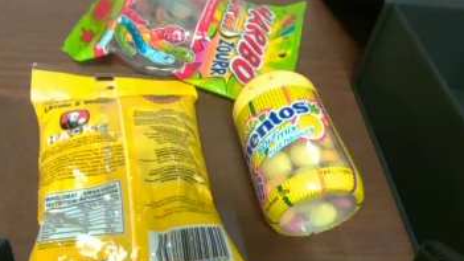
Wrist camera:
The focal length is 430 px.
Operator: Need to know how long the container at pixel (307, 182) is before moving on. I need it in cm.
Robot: 9.8 cm
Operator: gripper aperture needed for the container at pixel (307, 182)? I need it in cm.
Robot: 5.2 cm
